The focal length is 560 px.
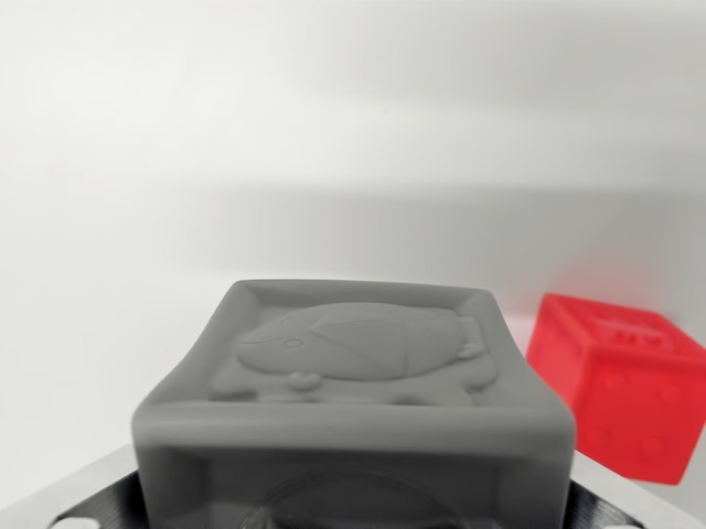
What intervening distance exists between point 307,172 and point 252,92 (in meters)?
0.039

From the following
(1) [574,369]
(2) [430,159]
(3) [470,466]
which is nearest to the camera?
(3) [470,466]

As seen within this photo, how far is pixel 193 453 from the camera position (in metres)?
0.075

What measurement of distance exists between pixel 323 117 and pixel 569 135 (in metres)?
0.103

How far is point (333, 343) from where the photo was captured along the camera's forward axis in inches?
3.55

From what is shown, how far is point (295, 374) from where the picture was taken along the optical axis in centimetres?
8.2

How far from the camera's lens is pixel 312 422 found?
0.073 m

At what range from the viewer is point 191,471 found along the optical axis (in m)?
0.076

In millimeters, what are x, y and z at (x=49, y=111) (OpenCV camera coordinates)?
(-129, -64, 233)

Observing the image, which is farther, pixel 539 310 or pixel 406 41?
pixel 539 310

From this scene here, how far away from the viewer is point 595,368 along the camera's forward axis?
0.209 metres

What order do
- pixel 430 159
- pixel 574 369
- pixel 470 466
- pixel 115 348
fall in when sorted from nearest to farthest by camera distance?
pixel 470 466 < pixel 574 369 < pixel 430 159 < pixel 115 348

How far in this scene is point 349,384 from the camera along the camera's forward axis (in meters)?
0.082

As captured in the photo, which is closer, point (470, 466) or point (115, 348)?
point (470, 466)

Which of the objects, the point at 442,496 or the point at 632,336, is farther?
the point at 632,336

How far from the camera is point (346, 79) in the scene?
22.9 centimetres

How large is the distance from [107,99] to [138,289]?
8.2cm

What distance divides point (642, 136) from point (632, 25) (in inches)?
1.72

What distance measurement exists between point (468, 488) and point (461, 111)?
0.603ft

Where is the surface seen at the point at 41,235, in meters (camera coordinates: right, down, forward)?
(-0.140, -0.014, 0.247)

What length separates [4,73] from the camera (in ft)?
0.749

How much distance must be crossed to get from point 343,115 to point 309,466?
0.182 m

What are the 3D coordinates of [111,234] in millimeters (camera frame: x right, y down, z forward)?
(-110, -14, 247)
